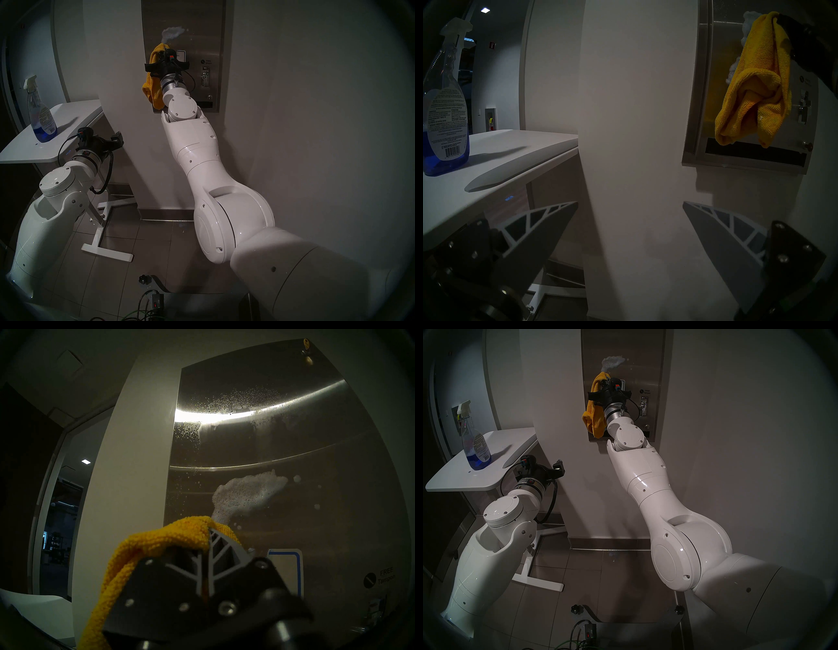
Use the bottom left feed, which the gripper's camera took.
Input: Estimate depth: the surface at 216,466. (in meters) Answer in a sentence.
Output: The surface at 216,466 lies at roughly 0.218 meters from the camera.
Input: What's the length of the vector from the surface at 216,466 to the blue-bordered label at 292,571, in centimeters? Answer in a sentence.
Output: A string stretched from the surface at 216,466 to the blue-bordered label at 292,571 would measure 15.3 centimeters.
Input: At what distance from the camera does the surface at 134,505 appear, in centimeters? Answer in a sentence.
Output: Seen from the camera, the surface at 134,505 lies at a depth of 30.9 centimeters.
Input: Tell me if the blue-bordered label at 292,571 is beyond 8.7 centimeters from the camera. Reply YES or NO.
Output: YES.
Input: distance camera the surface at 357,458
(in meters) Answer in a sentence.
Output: Seen from the camera, the surface at 357,458 lies at a depth of 0.154 meters.
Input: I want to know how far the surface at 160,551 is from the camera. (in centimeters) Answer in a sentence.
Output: Along the camera's viewing axis, the surface at 160,551 is 8.4 centimeters out.
